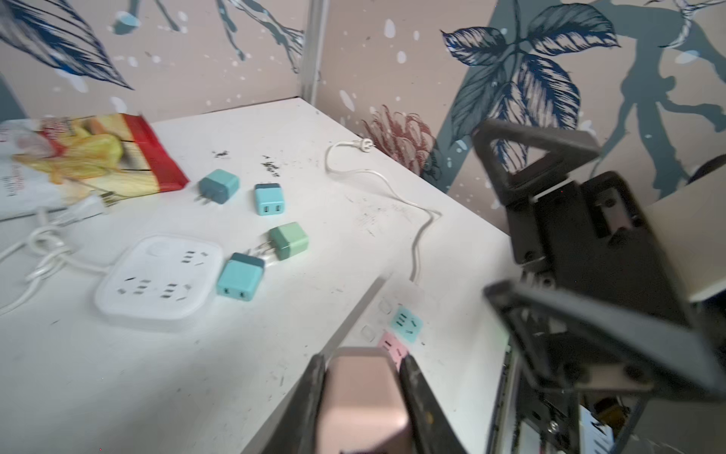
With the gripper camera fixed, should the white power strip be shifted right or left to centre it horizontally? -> right
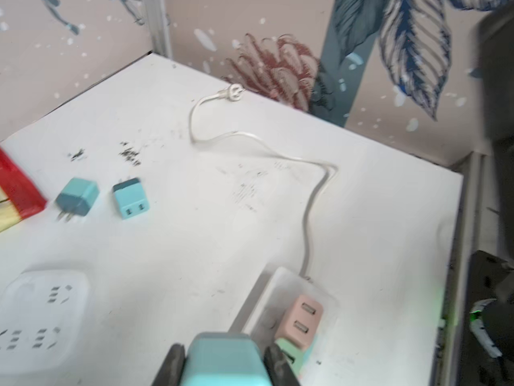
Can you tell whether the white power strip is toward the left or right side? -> left
